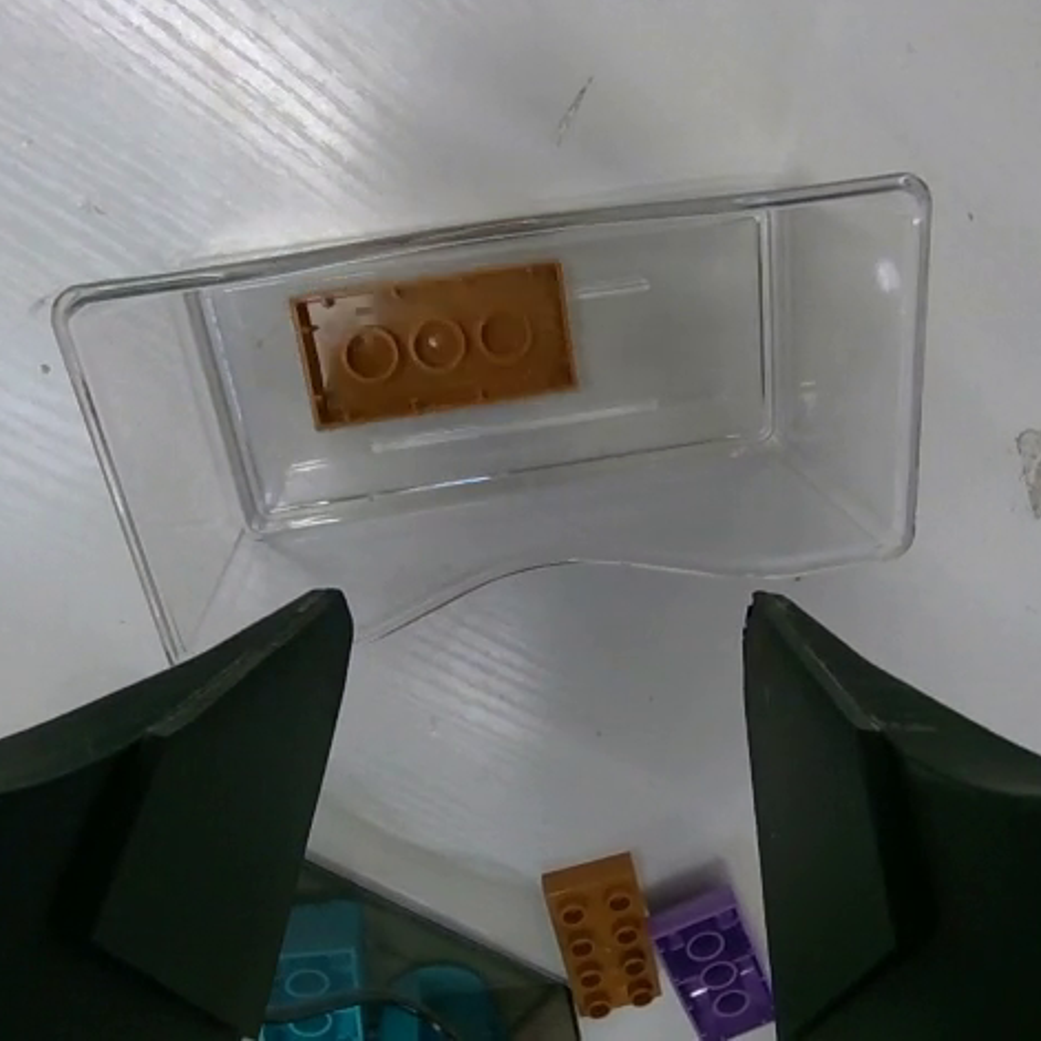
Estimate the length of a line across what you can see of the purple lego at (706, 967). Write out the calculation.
Actual size ≈ 2.9 cm
Opposite edges: (671, 981), (751, 950)
Apparent size = sqrt((751 - 671)^2 + (981 - 950)^2) = 86 px
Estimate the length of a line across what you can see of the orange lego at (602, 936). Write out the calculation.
Actual size ≈ 3.0 cm
Opposite edges: (560, 949), (645, 925)
Apparent size = sqrt((645 - 560)^2 + (949 - 925)^2) = 88 px
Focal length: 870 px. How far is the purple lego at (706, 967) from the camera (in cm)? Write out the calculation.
Depth = focal length * actual size / apparent size = 870 * 2.9 / 86 = 29.3 cm
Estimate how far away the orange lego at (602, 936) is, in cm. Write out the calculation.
Depth = focal length * actual size / apparent size = 870 * 3.0 / 88 = 29.7 cm
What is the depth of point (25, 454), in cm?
21.7
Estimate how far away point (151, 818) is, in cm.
8.3
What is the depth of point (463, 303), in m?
0.205
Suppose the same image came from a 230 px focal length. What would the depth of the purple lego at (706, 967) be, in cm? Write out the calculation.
Depth = focal length * actual size / apparent size = 230 * 2.9 / 86 = 7.8 cm
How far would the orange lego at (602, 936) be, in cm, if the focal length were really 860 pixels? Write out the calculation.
Depth = focal length * actual size / apparent size = 860 * 3.0 / 88 = 29.3 cm
